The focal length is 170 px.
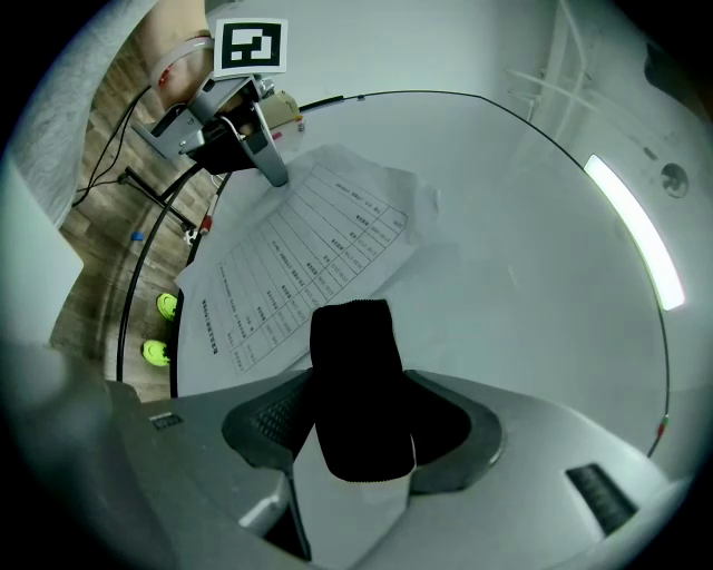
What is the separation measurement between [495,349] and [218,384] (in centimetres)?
25.0

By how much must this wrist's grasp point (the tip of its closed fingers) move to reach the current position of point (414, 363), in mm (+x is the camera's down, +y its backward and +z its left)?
(2, -1, -47)

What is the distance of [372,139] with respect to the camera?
23.9 cm

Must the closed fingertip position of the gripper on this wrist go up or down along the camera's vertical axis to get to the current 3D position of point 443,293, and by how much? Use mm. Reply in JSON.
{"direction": "up", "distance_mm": 47}

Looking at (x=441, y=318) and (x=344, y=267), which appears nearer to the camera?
(x=441, y=318)

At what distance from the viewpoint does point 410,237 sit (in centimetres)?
14.5

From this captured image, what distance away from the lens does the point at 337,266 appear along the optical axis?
5.76 inches

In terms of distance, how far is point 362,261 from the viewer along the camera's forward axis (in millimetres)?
144

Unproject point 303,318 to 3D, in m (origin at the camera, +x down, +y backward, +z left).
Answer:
(0.028, -0.134, 0.045)

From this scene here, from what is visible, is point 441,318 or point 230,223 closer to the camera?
point 441,318

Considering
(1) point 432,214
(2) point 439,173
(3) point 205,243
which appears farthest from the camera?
(3) point 205,243

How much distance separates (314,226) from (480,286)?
16.6cm

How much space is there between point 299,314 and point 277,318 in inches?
0.85

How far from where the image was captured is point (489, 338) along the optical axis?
4.13 inches

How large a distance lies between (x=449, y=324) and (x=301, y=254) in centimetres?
14.4

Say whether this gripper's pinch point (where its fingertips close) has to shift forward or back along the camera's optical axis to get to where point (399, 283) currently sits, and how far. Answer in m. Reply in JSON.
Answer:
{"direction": "forward", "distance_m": 0.025}

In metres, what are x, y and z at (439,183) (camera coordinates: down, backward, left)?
(-0.121, -0.170, -0.097)

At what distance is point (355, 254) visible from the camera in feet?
0.483

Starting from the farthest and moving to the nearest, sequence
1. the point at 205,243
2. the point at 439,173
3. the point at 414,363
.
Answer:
the point at 205,243 → the point at 439,173 → the point at 414,363

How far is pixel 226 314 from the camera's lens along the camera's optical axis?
0.504ft

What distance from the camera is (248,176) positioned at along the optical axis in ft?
0.890

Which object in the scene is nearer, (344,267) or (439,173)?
(344,267)

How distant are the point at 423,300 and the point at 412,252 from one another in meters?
0.043

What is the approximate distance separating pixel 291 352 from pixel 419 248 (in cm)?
13.8

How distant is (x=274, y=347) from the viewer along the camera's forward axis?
0.129 meters

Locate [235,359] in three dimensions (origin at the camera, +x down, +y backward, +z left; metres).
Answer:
(0.070, -0.132, 0.116)

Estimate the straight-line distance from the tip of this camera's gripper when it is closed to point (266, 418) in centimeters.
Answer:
6.4
